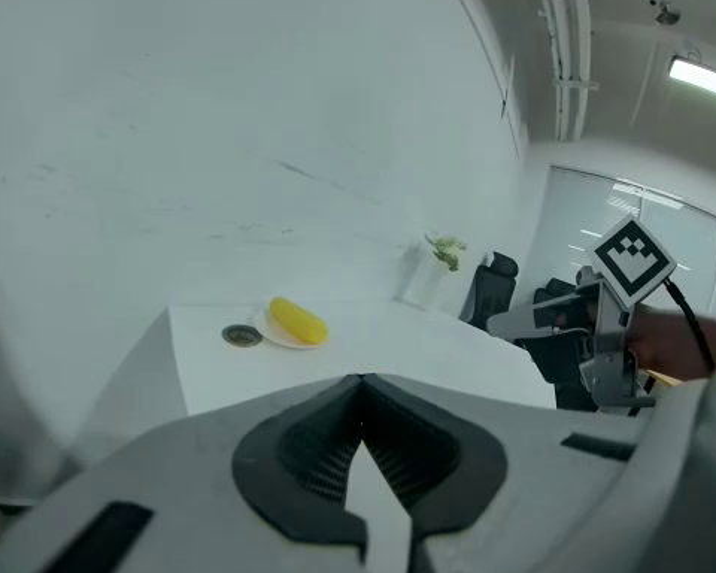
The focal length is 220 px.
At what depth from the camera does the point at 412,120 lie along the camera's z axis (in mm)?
600

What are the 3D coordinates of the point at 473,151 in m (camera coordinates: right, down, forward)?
(0.599, -0.684, 0.968)

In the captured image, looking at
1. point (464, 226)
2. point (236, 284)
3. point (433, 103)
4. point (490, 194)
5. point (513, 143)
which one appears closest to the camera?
point (236, 284)

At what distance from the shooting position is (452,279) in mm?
1343

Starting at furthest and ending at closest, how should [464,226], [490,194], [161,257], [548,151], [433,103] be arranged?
[548,151] > [490,194] > [464,226] > [433,103] > [161,257]

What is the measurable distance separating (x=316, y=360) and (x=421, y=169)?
0.710 meters

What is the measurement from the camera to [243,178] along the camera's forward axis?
37.0 centimetres

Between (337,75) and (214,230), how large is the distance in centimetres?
44.0

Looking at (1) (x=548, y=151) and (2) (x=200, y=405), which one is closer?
(2) (x=200, y=405)

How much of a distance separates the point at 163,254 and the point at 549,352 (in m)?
0.569

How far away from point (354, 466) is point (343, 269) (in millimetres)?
503

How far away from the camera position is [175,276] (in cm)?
35.1

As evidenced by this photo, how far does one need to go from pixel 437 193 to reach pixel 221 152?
0.799 meters

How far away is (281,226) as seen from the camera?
46.4 centimetres

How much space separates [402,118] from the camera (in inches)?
22.46

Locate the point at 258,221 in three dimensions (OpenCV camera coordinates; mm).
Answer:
(-203, -131, 426)

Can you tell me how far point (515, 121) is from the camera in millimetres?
1399

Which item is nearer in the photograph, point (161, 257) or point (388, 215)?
point (161, 257)

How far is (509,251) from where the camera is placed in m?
2.251

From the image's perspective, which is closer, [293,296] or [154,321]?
[154,321]

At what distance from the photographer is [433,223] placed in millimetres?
914

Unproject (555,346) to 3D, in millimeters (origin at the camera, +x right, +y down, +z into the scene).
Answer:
(199, 65, 184)

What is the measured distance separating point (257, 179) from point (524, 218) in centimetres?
274.2
